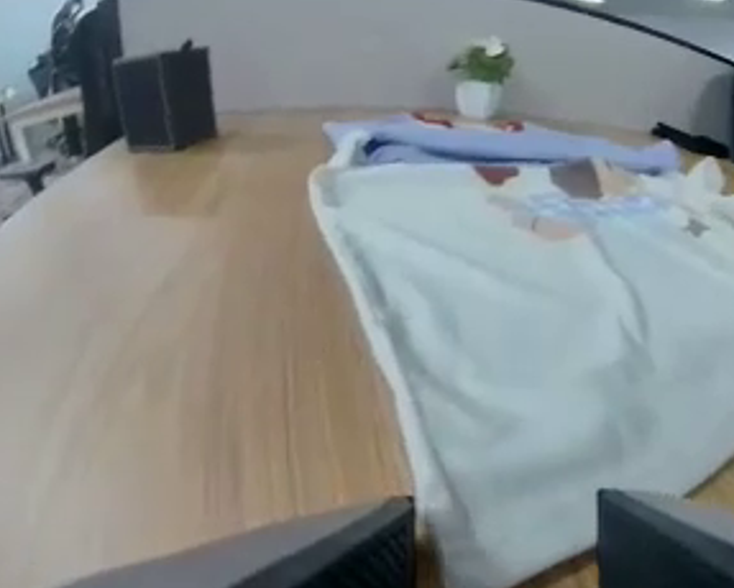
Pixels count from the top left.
What's the z-distance of the spot at x=594, y=177 from the camera (m)? Number only. Answer: 0.345
Distance from camera: which is greater, the spot at x=671, y=433 or the spot at x=612, y=141? Answer: spot at x=612, y=141
Distance, the spot at x=717, y=379 to the spot at x=620, y=550 (m)? Number only. Answer: 0.131
Is the spot at x=620, y=550 or is the spot at x=566, y=464 the farther one from the camera? Answer: spot at x=566, y=464
what's the real distance the spot at x=671, y=433 to the spot at x=361, y=54
In m, please. Number only. Answer: 0.752
From the camera's point of view, which is nearer: the spot at x=717, y=379 or the spot at x=361, y=54? Answer: spot at x=717, y=379
Give the 3D distance separating the spot at x=566, y=464 and the spot at x=594, y=177. In m, please. Number only. Answer: 0.340
